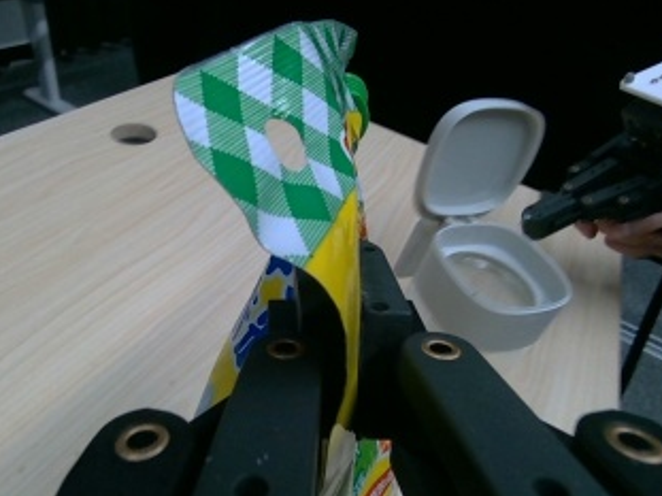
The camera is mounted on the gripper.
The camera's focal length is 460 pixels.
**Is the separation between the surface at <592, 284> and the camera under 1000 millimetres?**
yes

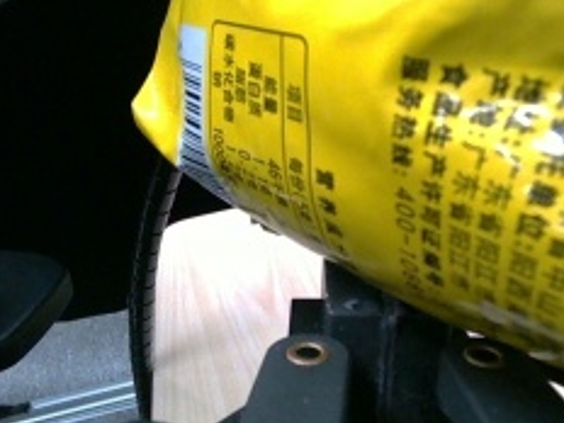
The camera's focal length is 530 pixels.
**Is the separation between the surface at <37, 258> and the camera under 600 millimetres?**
yes

